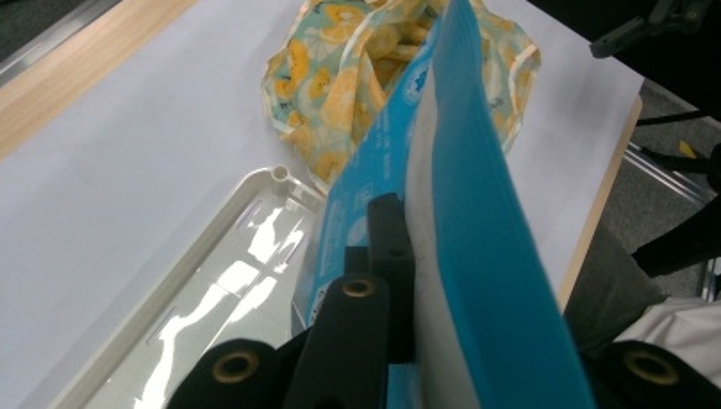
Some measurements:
<question>Along the viewing direction, how far away is the pouch at (447, 220), in millimeters? Just the number.</question>
<answer>83</answer>
<question>Compare the depth of the spot at pixel (45, 275) and the spot at pixel (586, 208). Which is farther?</question>
<answer>spot at pixel (586, 208)</answer>
<question>the depth at the spot at pixel (270, 240), in millimeters? Just the number.</question>
<answer>358</answer>
<question>Give the depth of the spot at pixel (209, 272) relative to the camera. (Unit: millimeters) Just the number.</question>
<answer>338</answer>
<question>distance camera the spot at pixel (106, 200)
(Unit: millimeters) Just the number.</question>
<answer>342</answer>
<question>From this vantage point, how far off is the spot at pixel (234, 313), in millimeters? Just the number.</question>
<answer>333</answer>
<question>Need depth of the spot at pixel (555, 99) from the camera. (Unit: millimeters) Just the number.</question>
<answer>491</answer>
<question>How far is the spot at pixel (209, 272) away from the pouch at (447, 220), in millimeters? Just the number.</question>
<answer>302</answer>
